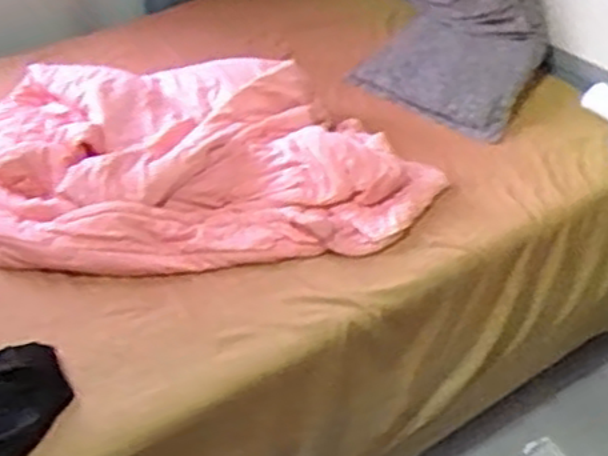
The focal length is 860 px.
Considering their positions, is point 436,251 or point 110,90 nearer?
point 436,251

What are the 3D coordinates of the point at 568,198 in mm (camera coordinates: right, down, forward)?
(529, -60, 1707)

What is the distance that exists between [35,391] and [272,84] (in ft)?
3.05

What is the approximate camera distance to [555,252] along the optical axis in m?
1.70

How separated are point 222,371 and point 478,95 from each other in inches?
36.74

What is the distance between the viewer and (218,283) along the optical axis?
5.373 ft

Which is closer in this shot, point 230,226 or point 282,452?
point 282,452

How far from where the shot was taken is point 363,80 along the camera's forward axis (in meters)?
2.15

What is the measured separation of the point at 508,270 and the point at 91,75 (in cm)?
109.8

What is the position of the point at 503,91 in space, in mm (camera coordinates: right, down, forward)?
(462, -317, 1984)

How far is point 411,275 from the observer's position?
1.60 m

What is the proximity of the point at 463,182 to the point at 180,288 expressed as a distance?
651 mm

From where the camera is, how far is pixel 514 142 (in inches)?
73.13

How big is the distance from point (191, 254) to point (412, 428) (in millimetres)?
542

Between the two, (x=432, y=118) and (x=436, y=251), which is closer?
(x=436, y=251)

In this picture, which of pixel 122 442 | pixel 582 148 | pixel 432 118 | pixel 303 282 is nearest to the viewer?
pixel 122 442

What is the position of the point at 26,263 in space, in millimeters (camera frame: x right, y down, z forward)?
(-552, 70, 1701)

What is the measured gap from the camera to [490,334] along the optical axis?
5.476 ft

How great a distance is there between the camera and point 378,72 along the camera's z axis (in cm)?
213.6

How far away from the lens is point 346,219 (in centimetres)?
171.2

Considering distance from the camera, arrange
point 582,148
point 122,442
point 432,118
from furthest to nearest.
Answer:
point 432,118
point 582,148
point 122,442

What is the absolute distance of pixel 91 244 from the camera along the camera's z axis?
168.1 cm

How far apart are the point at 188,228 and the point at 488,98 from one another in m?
0.77
